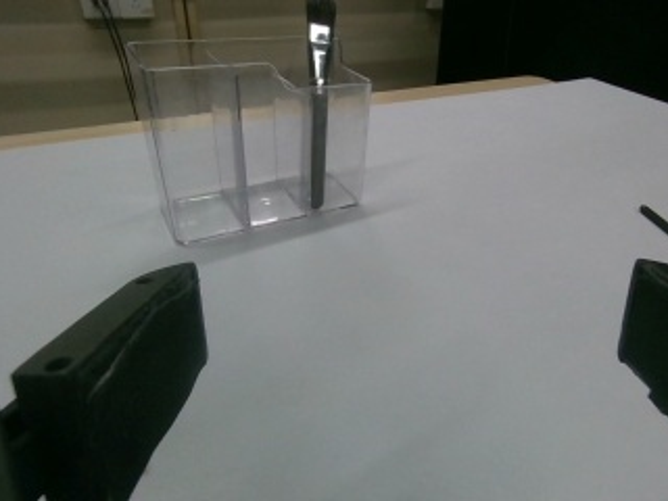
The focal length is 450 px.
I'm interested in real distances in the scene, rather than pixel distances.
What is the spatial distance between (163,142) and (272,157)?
5.9 centimetres

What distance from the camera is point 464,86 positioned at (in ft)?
2.157

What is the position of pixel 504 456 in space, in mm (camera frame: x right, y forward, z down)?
(66, 171, 80)

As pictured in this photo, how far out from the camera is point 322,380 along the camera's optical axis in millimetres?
198

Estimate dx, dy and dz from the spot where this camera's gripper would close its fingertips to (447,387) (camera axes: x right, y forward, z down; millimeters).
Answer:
(32, 84, 53)

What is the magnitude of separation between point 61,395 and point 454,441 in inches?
6.06

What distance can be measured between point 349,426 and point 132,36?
140.2cm

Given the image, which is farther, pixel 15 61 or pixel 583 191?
pixel 15 61

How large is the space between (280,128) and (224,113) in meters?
0.033

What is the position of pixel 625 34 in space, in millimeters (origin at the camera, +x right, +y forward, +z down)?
(721, 1061, -535)

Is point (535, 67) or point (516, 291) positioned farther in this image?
point (535, 67)

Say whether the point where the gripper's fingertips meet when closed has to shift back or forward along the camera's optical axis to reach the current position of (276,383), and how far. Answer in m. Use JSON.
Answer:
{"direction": "forward", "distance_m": 0.085}

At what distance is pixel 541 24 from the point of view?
1303 millimetres

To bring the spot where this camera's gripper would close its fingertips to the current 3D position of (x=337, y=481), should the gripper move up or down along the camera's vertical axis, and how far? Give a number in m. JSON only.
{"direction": "down", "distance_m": 0.076}

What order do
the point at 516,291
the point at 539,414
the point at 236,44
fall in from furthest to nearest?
the point at 236,44 > the point at 516,291 > the point at 539,414

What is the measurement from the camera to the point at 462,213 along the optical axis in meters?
0.319

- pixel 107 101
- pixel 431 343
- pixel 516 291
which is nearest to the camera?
pixel 431 343

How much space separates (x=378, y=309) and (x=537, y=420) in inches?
3.56

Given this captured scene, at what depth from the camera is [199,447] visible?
0.569 ft

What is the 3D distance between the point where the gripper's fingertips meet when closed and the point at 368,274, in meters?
0.147

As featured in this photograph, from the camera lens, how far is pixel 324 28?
0.295 m

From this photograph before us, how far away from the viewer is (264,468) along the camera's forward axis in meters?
0.167

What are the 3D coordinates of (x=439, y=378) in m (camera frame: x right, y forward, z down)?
(0.048, 0.201, 0.058)

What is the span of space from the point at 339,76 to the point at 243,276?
147 millimetres

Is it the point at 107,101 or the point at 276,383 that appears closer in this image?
the point at 276,383

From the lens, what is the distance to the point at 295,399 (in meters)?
0.191

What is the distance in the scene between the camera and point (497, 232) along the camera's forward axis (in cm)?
30.0
